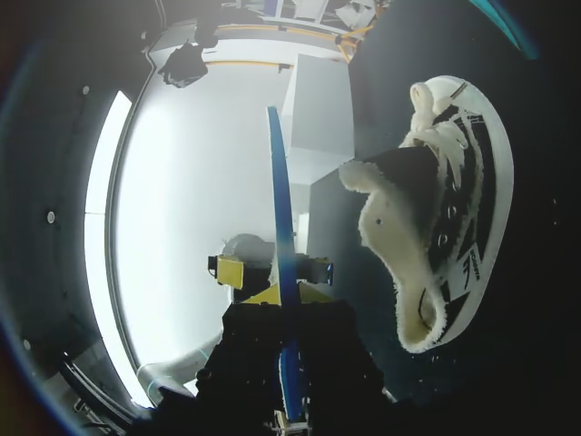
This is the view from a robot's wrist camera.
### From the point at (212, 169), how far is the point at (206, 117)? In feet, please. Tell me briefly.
Around 1.7 ft.

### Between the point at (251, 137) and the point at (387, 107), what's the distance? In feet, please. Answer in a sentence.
The distance is about 4.7 ft.

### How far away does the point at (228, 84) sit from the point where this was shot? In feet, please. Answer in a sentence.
I'd estimate 4.9 ft.

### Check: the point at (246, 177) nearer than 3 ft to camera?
no

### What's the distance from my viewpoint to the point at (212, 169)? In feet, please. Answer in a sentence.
That's 4.8 ft.

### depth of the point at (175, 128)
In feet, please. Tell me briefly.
Roughly 4.7 ft.

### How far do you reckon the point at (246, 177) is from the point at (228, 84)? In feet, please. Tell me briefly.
Looks like 3.3 ft.

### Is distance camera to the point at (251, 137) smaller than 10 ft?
yes

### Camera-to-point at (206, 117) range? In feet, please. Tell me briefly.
Around 4.8 ft.

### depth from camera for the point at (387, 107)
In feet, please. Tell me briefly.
About 0.8 ft.

